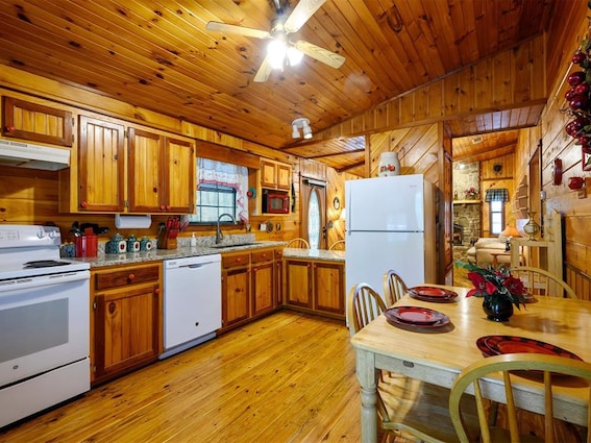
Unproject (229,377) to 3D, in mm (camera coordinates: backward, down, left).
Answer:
(-2366, 1227, 512)

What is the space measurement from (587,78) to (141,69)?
9.29 ft

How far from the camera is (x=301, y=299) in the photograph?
387cm

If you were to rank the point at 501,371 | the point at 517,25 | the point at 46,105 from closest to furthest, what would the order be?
the point at 501,371 < the point at 46,105 < the point at 517,25

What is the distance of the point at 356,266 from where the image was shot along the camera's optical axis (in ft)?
10.4

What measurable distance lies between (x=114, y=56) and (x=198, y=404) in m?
2.58

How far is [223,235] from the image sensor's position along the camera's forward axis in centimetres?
394

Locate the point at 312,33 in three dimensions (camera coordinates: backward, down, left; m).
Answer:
(-2.44, -1.53, -0.14)

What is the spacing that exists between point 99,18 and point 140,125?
100cm

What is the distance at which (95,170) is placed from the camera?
8.26 ft

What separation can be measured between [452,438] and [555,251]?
169 cm

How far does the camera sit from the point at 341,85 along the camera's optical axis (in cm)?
329

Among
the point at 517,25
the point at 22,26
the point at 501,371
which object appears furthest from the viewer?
the point at 517,25

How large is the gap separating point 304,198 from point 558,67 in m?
3.75

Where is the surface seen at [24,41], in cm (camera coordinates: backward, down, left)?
(-201, -118, 178)

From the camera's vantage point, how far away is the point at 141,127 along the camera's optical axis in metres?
2.86

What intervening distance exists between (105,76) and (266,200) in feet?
7.58

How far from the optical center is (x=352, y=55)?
2.82m

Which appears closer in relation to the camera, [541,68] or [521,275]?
[521,275]

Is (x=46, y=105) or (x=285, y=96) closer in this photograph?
(x=46, y=105)

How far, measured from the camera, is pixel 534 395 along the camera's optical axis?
0.86 metres

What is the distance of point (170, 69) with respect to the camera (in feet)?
8.34
